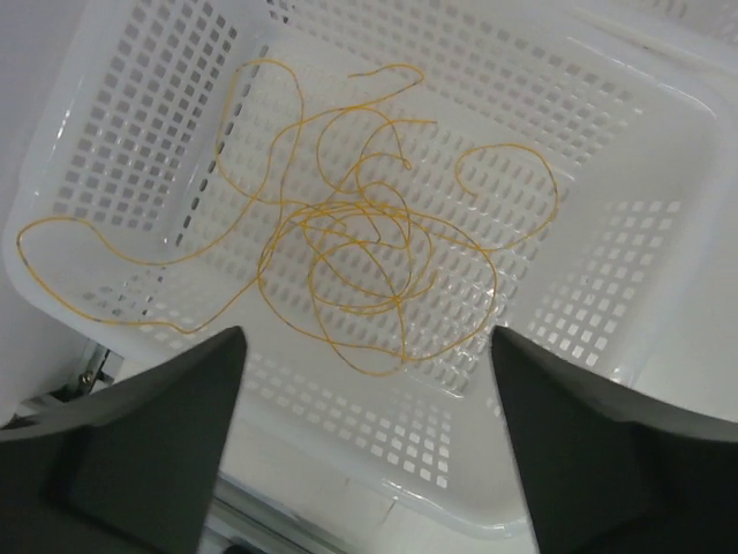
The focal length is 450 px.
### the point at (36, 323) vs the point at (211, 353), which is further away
That would be the point at (36, 323).

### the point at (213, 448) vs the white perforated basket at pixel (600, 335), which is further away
That would be the white perforated basket at pixel (600, 335).

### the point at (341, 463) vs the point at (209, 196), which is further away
That would be the point at (209, 196).

